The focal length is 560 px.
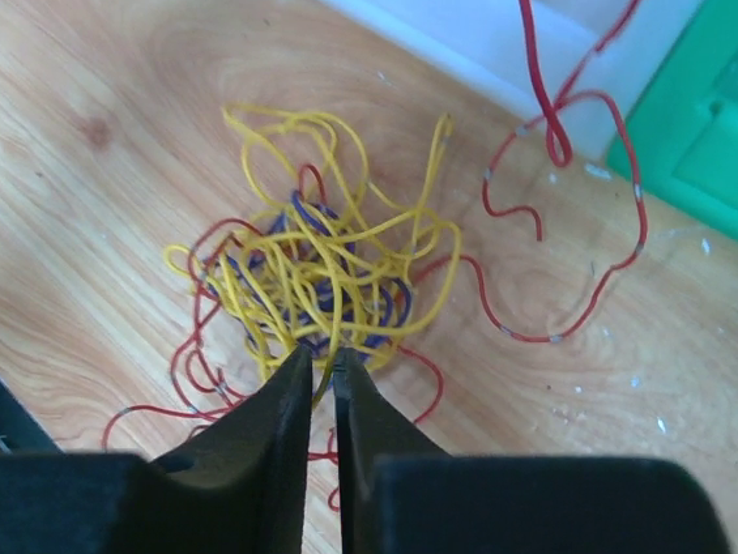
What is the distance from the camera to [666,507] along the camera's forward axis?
0.033 meters

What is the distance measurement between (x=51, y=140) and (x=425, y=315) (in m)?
0.183

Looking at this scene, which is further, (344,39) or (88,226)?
(88,226)

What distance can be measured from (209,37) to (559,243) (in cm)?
15.7

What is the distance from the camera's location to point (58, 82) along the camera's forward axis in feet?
0.801

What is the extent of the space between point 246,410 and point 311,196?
121 mm

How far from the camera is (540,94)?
14.8 cm

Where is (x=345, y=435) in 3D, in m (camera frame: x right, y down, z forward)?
(-0.004, 0.025, 0.087)

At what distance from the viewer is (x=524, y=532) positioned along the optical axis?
0.103 feet

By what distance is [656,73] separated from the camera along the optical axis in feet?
0.430

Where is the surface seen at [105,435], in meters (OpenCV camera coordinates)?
(-0.108, 0.065, 0.224)

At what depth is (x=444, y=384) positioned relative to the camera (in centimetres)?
18.8

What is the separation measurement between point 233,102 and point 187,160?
0.096 ft

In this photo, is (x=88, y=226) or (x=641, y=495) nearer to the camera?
(x=641, y=495)

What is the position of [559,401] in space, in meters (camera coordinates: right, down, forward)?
(0.060, 0.039, 0.177)

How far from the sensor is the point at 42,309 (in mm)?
238

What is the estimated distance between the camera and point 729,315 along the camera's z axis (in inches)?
6.55

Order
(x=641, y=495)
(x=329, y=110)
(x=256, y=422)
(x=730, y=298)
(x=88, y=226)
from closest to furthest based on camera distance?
(x=641, y=495) → (x=256, y=422) → (x=730, y=298) → (x=329, y=110) → (x=88, y=226)

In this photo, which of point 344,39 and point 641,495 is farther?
point 344,39

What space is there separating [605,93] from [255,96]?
130 mm

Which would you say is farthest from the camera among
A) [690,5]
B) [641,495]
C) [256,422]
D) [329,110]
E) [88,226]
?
[88,226]

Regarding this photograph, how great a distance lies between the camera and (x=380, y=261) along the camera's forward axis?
19.3 cm
